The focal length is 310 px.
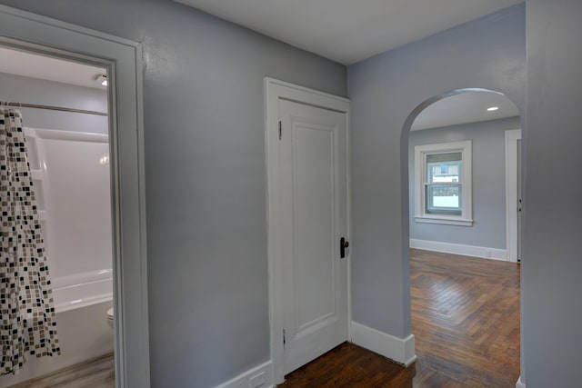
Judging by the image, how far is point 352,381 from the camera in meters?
2.12

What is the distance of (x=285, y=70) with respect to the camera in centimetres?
216

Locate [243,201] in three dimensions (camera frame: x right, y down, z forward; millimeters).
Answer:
(-302, 46, 1928)

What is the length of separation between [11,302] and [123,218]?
1494mm

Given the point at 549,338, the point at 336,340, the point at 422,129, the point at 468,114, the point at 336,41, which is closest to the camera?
the point at 549,338

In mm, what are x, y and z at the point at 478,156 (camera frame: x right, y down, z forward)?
(3269, -649, 5312)

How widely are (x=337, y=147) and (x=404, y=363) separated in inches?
68.7

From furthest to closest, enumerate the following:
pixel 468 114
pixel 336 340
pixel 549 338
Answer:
1. pixel 468 114
2. pixel 336 340
3. pixel 549 338

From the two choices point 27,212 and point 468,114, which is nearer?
point 27,212

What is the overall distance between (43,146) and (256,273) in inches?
96.5

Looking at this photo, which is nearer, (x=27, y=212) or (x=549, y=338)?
(x=549, y=338)

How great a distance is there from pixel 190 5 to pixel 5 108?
1.73m

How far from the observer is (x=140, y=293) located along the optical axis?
4.91 feet

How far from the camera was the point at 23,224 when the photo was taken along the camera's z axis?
2266 mm

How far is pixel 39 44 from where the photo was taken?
4.10 feet

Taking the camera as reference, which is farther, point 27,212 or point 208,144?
point 27,212

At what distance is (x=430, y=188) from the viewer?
6.12 metres

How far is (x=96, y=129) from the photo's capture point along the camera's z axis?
312cm

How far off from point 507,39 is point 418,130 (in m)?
4.45

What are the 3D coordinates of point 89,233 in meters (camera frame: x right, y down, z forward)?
(-2.04, 0.41, 3.09)

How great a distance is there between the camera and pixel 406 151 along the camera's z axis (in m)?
2.35

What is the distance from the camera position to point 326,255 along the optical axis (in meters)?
2.46

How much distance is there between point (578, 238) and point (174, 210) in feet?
6.22
